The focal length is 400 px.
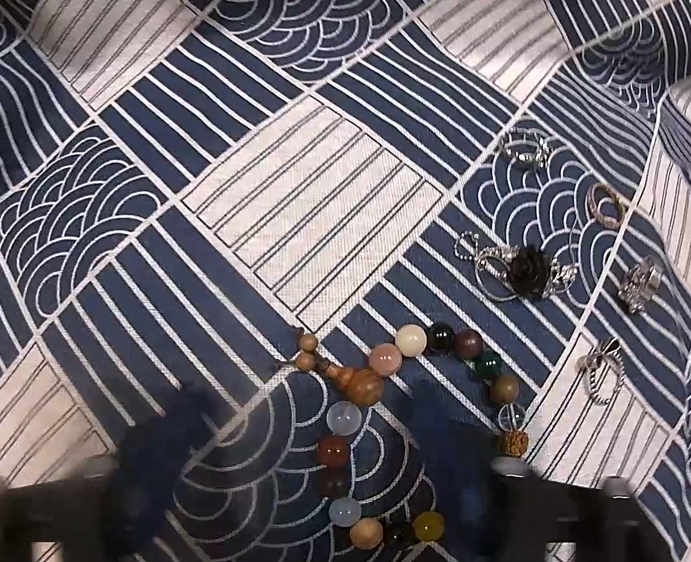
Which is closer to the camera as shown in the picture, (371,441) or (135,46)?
(371,441)

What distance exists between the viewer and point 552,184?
156 mm

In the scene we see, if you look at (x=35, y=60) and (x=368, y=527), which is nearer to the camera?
(x=368, y=527)

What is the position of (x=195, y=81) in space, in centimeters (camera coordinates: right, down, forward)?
(-6.6, -9.2, 15.4)

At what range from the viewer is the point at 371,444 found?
0.383 feet

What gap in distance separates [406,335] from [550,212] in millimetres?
87

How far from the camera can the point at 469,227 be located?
0.474 feet

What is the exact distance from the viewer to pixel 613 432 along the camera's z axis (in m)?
0.123

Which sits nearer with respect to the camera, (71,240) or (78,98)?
(71,240)

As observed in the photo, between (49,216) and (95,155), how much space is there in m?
0.034

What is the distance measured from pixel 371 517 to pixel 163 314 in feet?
0.315

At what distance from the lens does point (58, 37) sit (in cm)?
13.0

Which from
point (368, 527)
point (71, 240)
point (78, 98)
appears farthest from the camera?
point (78, 98)

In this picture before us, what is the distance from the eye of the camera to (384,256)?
137 mm

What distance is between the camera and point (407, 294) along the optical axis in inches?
5.27

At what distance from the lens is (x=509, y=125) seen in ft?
0.538

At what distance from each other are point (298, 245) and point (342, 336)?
35 millimetres

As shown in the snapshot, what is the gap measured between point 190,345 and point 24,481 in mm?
88

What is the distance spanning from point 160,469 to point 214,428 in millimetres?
36

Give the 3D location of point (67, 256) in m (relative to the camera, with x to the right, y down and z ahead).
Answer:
(-0.107, -0.010, 0.125)

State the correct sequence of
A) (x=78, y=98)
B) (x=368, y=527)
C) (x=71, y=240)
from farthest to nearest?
(x=78, y=98)
(x=71, y=240)
(x=368, y=527)

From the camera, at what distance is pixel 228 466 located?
109 millimetres

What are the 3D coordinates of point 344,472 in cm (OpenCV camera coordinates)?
(0.1, 5.9, 11.2)
